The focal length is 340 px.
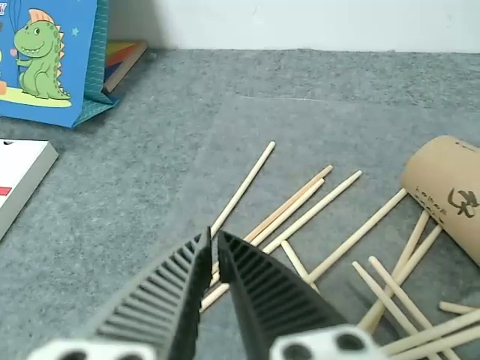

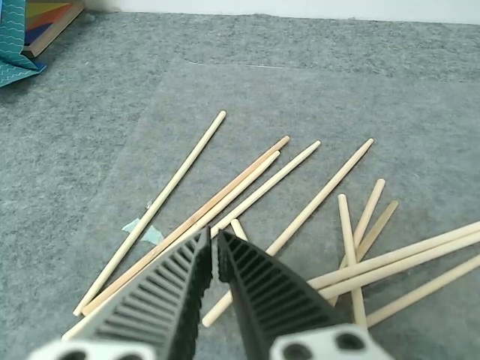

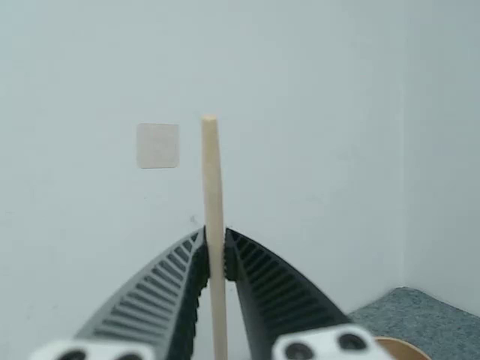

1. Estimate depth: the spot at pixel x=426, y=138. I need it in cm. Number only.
63.4
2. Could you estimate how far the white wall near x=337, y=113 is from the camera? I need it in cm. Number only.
57.8
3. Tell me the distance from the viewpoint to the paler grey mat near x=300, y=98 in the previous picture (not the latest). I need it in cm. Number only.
30.9
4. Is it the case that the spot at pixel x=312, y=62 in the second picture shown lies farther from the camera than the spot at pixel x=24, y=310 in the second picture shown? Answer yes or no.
yes
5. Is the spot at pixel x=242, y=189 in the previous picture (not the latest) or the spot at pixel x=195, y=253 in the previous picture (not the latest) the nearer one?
spot at pixel x=195, y=253 in the previous picture (not the latest)
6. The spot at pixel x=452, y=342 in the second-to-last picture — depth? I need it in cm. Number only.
18.2
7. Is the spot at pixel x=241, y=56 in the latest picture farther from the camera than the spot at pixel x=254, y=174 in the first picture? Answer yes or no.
yes
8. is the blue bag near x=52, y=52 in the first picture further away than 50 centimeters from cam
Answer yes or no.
no
